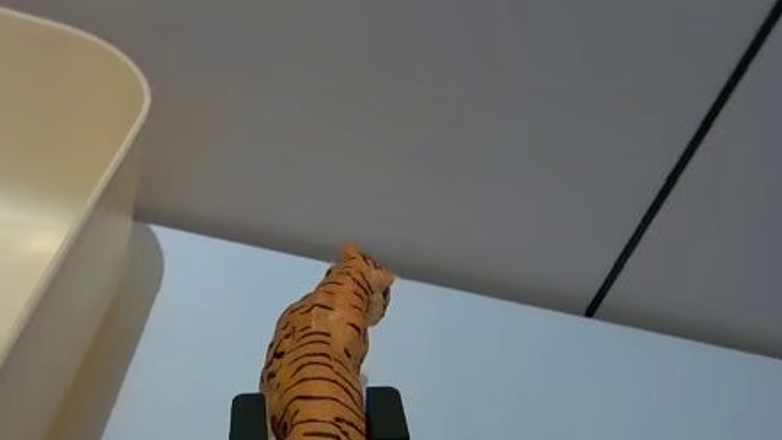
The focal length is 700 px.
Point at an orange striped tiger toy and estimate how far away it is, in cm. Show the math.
Location: (311, 389)
Opposite edges: (265, 398), (362, 407)
Size in pixels = √((362 − 265)² + (407 − 398)²) = 97 px
Physical size ≈ 2.3 cm
Depth = focal length × physical size / size in pixels = 700 × 2.3 / 97 = 16.6 cm
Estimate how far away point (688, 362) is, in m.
0.294
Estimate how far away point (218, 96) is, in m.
0.264
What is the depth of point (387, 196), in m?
0.285
